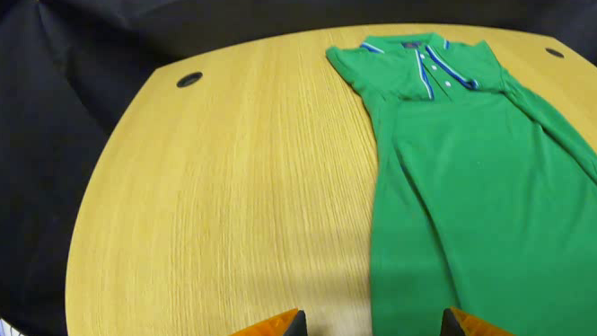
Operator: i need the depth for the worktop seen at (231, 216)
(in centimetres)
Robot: Approximately 27.0 centimetres
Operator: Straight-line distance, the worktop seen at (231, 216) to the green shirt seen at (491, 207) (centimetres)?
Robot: Approximately 24.7 centimetres
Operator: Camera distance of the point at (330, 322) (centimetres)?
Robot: Approximately 18.3 centimetres
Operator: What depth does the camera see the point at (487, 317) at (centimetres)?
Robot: Approximately 15.2 centimetres
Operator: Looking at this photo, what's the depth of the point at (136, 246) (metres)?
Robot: Approximately 0.269 metres
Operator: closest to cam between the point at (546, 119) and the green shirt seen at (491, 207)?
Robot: The green shirt seen at (491, 207)
